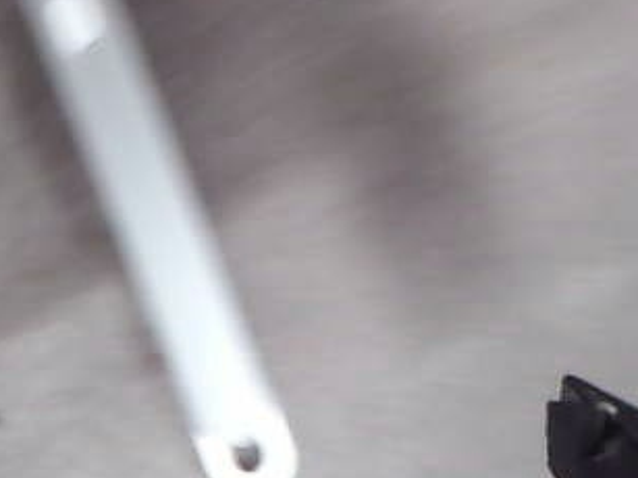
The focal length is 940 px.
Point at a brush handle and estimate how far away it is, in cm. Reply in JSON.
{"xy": [210, 364], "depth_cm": 24.2}
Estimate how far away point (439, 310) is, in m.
0.253
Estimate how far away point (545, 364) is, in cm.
25.3
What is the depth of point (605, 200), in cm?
26.0
